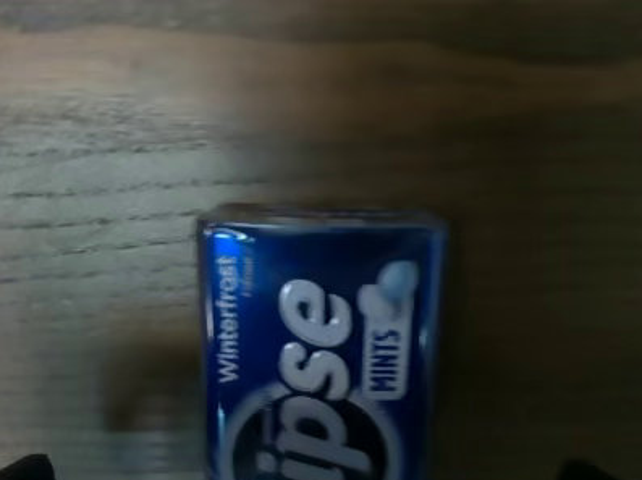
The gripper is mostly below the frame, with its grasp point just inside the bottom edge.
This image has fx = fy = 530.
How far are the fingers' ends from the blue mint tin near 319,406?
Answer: 0.022 m
